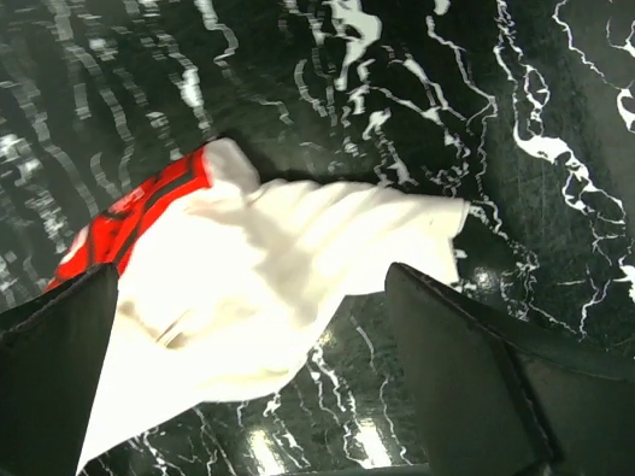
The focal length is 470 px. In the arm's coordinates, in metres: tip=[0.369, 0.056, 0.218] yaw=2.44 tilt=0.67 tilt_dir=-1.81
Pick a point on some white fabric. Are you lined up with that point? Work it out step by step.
White fabric: pixel (239, 277)
Where the gripper would land if lowered straight down: (349, 166)
Error right in the image ~ -0.070 m
Error up in the image ~ -0.080 m
Image right, in the arm's axes = (cos(yaw), sin(yaw)) = (cos(2.44), sin(2.44)) = (-0.764, 0.645)
Image up, in the arm's axes = (-sin(yaw), cos(yaw)) = (-0.645, -0.764)
Move = error right * image right + error up * image up = -0.070 * (-0.764, 0.645) + (-0.080) * (-0.645, -0.764) = (0.105, 0.016) m
Goal = tip + move = (0.369, 0.056) + (0.105, 0.016) = (0.474, 0.072) m
Length of the move = sqrt(0.105**2 + 0.016**2) = 0.106 m
Lined up (within 0.02 m)? 0.106 >= 0.02, so no
